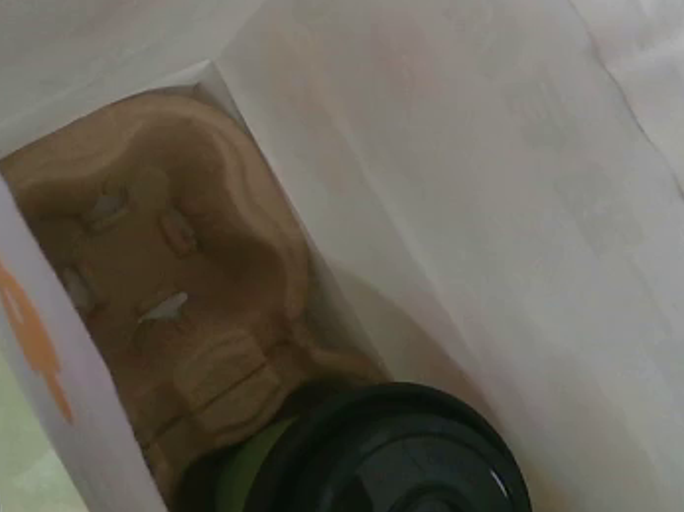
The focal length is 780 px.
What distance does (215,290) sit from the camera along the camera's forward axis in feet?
1.009

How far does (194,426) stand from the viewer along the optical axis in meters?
0.296

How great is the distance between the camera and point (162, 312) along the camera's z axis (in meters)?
0.301

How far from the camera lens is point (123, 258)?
0.299m

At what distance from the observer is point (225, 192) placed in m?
0.298

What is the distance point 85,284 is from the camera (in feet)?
0.965
